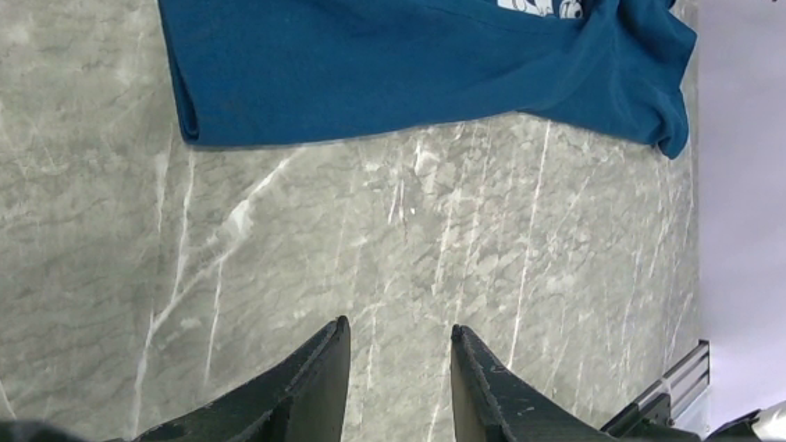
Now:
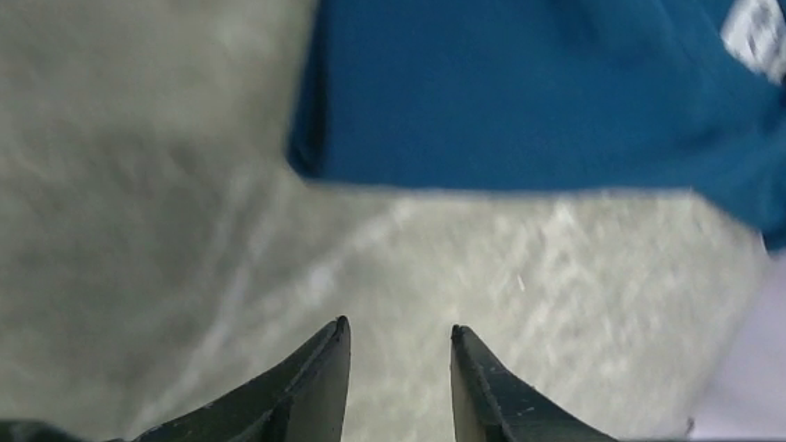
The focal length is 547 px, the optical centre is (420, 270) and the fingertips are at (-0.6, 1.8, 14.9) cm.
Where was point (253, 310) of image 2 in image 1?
[201, 245]
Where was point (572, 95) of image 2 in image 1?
[373, 63]
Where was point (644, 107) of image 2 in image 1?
[446, 61]
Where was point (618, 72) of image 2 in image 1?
[405, 41]
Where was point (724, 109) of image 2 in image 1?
[522, 45]
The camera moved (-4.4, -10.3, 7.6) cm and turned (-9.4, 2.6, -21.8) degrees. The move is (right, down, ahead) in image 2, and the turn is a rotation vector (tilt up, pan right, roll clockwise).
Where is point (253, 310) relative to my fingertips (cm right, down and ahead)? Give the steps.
Same point in image 1: (201, 245)
Lens distortion: small
Without the rotation = (201, 245) rotated by (9.4, -2.6, 21.8) degrees = (208, 65)
Parallax in y = 65 - 310 = -245 px
Pixels from centre = 65 - 270 = -205 px
Depth = (focal length · move down - pixels from centre · move ahead) / parallax = (547 · (-10.3) - (-205) · 7.6) / (-245) = (-5634.1 - (-1558)) / (-245) = -4076.1 / (-245) = 16.6 cm
Right of the camera = (x - centre x) · depth / focal length = (253 - 420) · 16.6 / 547 = -5.1 cm
Down from the camera = (y - centre y) · depth / focal length = (310 - 270) · 16.6 / 547 = 1.2 cm
From the fingertips = (right, down, depth) - fingertips = (-5.1, 1.2, 16.6) - (-0.6, 1.8, 14.9) = (-4.5, -0.6, 1.7) cm
Is that point where the fingertips would close? maybe
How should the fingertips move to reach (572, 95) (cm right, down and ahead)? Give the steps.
Same point in image 1: (373, 63)
Lens distortion: small
Without the rotation = (373, 63) rotated by (9.4, -2.6, 21.8) degrees = (449, -54)
Parallax in y = -54 - 95 = -149 px
Pixels from centre = -54 - 270 = -324 px
Depth = (focal length · move down - pixels from centre · move ahead) / parallax = (547 · (-10.3) - (-324) · 7.6) / (-149) = (-5634.1 - (-2462.4)) / (-149) = -3171.7 / (-149) = 21.3 cm
Right of the camera = (x - centre x) · depth / focal length = (572 - 420) · 21.3 / 547 = 5.9 cm
Down from the camera = (y - centre y) · depth / focal length = (95 - 270) · 21.3 / 547 = -6.8 cm
From the fingertips = (right, down, depth) - fingertips = (5.9, -6.8, 21.3) - (-0.6, 1.8, 14.9) = (6.5, -8.6, 6.4) cm
Is that point where the fingertips would close? no
